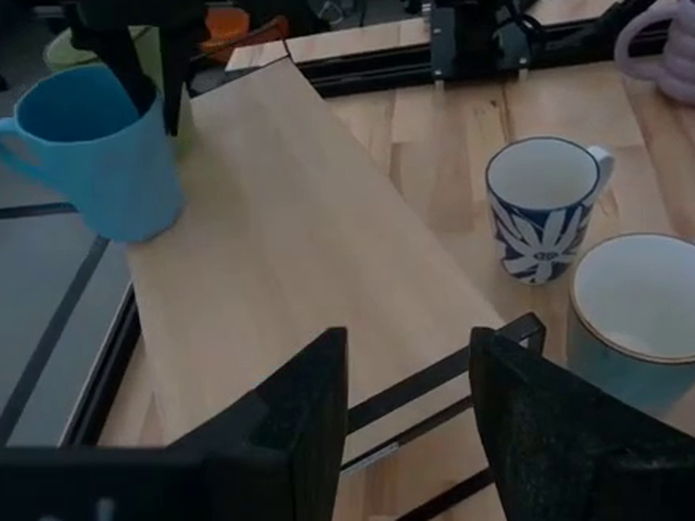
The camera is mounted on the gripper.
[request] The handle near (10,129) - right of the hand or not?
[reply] no
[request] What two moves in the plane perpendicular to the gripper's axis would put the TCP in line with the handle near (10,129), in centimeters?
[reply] 22.8 to the left and 2.9 up
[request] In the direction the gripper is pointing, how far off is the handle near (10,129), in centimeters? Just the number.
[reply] 21.8
